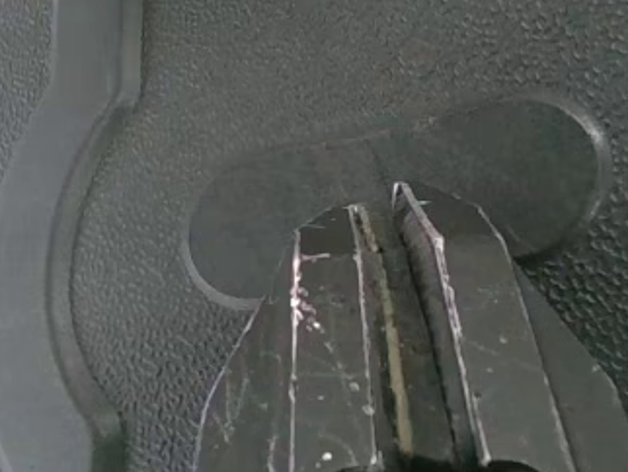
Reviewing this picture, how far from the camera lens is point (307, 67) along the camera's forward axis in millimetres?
129

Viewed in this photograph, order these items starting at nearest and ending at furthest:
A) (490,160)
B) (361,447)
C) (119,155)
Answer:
(361,447)
(490,160)
(119,155)

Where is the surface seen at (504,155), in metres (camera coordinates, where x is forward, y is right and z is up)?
(0.110, 0.027, 0.012)

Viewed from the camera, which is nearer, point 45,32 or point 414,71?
point 414,71

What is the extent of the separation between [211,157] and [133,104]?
0.02 meters

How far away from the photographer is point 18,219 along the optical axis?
14.3cm

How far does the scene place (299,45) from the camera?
0.13 metres

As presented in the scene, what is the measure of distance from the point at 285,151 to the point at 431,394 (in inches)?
2.64

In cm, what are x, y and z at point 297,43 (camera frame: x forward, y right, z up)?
(13.1, -0.3, 3.3)

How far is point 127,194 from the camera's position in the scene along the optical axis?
136 millimetres

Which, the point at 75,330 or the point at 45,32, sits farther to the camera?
the point at 45,32

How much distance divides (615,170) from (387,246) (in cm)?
3.3

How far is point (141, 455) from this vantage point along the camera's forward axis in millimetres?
118

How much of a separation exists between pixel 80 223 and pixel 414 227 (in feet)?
0.24

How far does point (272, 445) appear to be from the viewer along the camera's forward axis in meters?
0.06

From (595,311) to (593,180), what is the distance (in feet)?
0.06

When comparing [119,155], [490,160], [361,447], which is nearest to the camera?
[361,447]

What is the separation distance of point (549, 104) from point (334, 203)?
35mm

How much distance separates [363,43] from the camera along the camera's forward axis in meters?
0.13

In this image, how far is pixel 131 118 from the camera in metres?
0.14

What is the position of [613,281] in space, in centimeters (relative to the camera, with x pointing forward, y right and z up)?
(10.0, 3.9, -0.6)

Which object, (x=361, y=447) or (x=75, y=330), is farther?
(x=75, y=330)

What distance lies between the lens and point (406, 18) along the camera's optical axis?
0.408 feet
